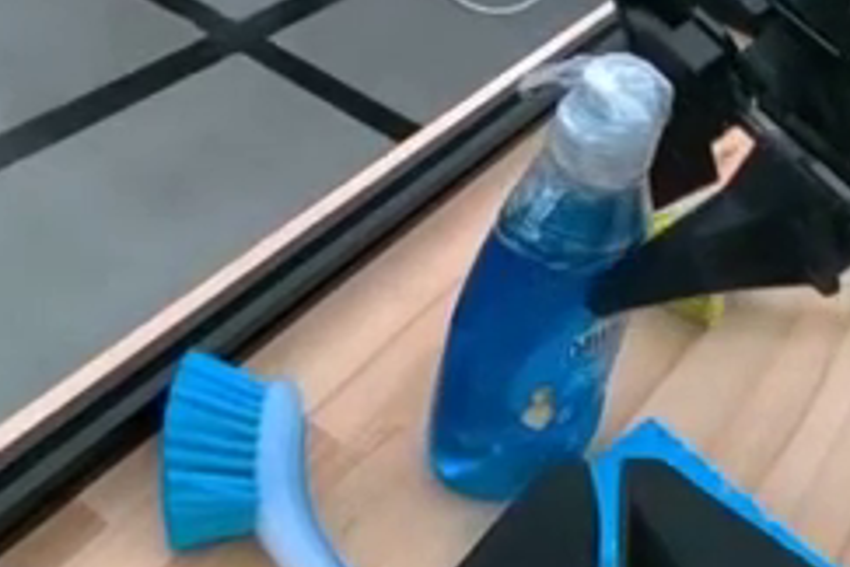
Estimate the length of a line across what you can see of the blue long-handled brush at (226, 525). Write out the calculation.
Real size ≈ 4.8 cm
Edge pixels: (171, 549), (310, 490)
Size in the image = √((310 − 171)² + (549 − 490)²) = 151 px
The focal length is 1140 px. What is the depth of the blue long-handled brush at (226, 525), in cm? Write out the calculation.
Distance from the camera = focal length × real size ÷ size in the image = 1140 × 4.8 ÷ 151 = 36.2 cm
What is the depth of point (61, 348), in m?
1.50
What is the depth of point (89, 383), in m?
0.40
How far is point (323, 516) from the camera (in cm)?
39.1
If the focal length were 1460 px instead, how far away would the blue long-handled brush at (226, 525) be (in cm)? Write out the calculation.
Distance from the camera = focal length × real size ÷ size in the image = 1460 × 4.8 ÷ 151 = 46.4 cm
